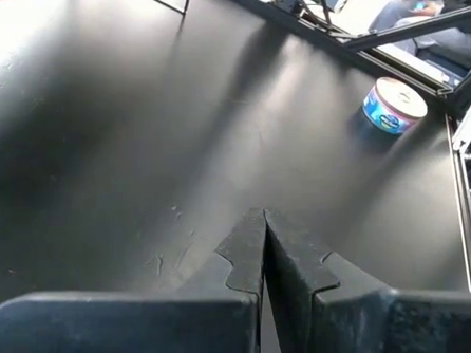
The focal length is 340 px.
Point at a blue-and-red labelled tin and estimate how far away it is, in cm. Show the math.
Pixel: (395, 106)
Opposite edges: (371, 91), (416, 122)
Size in pixels = sqrt((416 - 371)^2 + (122 - 91)^2) = 55 px
Physical size ≈ 7.8 cm
Depth = focal length * physical size / size in pixels = 340 * 7.8 / 55 = 48.2 cm
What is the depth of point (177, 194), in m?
0.325
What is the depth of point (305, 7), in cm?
63.2
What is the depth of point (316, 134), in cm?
45.2
